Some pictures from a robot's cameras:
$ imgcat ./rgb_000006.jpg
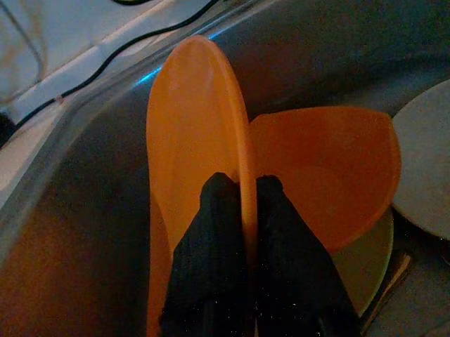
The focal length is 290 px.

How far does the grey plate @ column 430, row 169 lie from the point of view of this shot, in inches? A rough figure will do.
10 inches.
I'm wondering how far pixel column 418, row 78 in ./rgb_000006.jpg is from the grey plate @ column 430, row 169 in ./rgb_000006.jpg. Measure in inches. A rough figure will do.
roughly 5 inches
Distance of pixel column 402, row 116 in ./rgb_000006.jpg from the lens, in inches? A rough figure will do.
11 inches or so.
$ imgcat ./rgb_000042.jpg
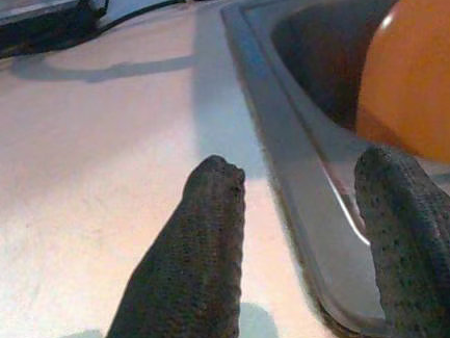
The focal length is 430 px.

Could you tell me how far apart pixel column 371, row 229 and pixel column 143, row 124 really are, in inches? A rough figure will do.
Roughly 8 inches.
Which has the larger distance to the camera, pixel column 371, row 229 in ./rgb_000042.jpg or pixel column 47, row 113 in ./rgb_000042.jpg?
Pixel column 47, row 113 in ./rgb_000042.jpg sits farther back.
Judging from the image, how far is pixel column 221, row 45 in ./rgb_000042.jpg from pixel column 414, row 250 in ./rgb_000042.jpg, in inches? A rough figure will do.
About 13 inches, straight-line.
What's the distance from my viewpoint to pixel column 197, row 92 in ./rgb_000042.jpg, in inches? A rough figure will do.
Maybe 11 inches.
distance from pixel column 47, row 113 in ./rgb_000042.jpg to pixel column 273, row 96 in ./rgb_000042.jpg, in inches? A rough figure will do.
Looks like 7 inches.
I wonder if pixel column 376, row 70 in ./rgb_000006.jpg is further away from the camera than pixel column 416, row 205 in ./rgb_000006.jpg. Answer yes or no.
yes
